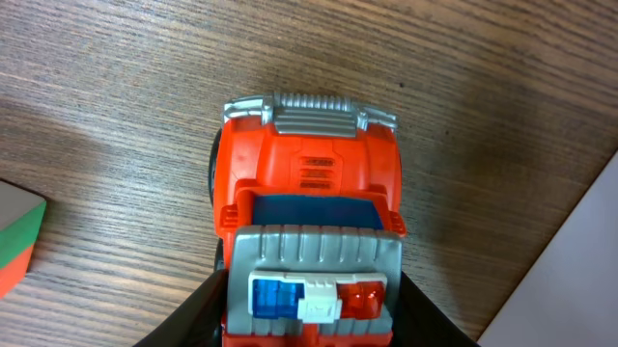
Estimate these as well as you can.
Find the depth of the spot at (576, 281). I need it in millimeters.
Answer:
about 136 millimeters
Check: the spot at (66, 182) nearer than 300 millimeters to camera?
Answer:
yep
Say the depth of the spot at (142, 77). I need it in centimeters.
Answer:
about 11.3 centimeters
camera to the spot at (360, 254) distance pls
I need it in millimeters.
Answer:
about 69 millimeters
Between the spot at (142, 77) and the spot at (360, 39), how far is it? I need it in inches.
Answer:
about 3.2 inches
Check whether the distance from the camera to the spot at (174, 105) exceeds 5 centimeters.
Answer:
yep
